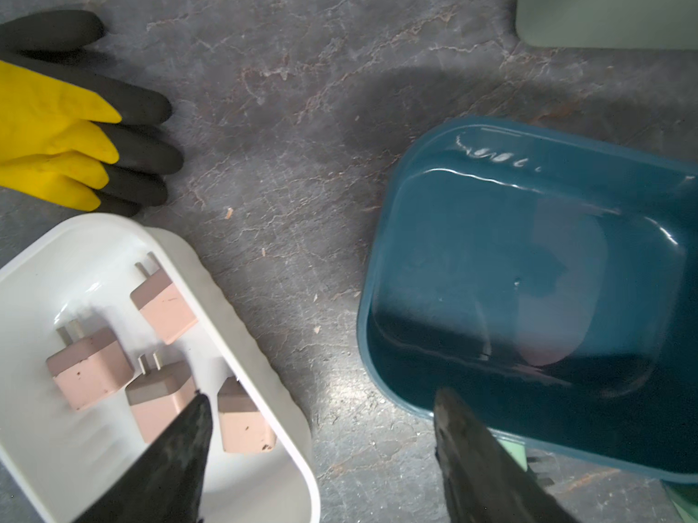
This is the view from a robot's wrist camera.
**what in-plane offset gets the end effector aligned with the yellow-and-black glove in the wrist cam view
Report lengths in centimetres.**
Shift 21.8 centimeters left and 6.4 centimeters up.

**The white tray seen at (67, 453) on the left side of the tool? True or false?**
true

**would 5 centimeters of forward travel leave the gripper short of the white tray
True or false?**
true

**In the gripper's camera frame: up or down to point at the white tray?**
Camera frame says down.

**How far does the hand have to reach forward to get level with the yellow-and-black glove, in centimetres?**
17.5 centimeters from the fingertips.

